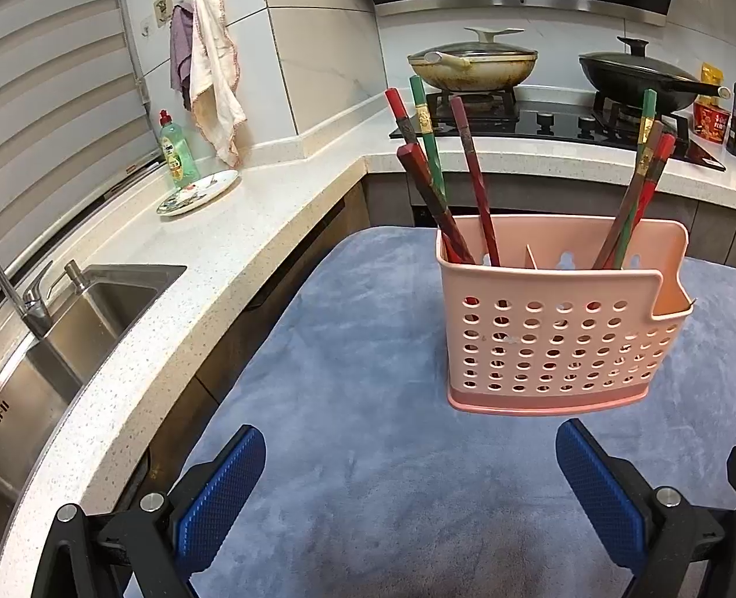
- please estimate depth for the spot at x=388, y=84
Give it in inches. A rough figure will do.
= 43
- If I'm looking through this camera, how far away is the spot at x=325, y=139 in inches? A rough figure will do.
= 31
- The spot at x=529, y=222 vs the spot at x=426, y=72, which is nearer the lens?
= spot at x=529, y=222
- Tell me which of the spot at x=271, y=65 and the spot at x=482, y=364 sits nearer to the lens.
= spot at x=482, y=364
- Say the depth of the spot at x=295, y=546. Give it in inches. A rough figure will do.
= 8
